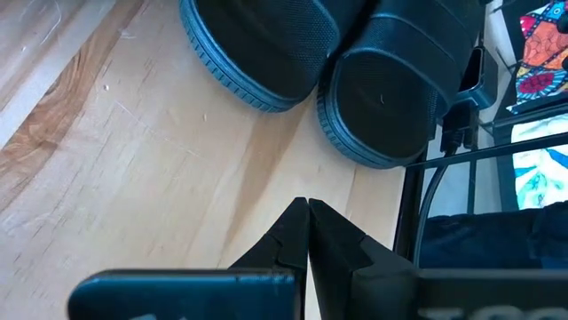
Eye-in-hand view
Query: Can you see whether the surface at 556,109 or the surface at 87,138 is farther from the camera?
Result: The surface at 556,109
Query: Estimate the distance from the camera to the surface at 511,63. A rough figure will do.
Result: 2332mm
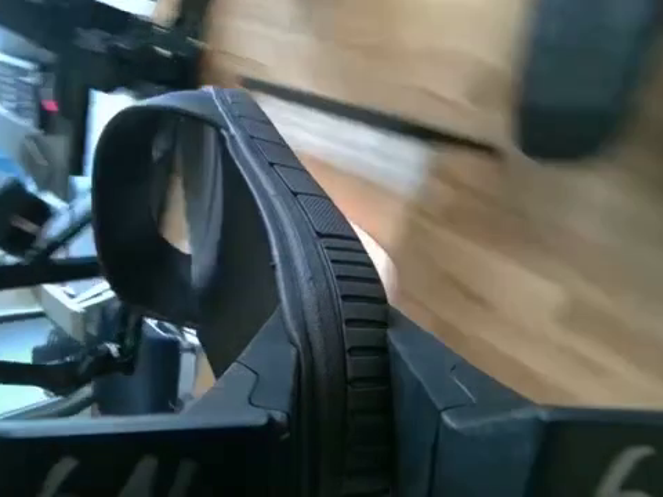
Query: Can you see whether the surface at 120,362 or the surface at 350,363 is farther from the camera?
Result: The surface at 120,362
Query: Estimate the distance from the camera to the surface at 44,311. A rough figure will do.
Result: 1439mm
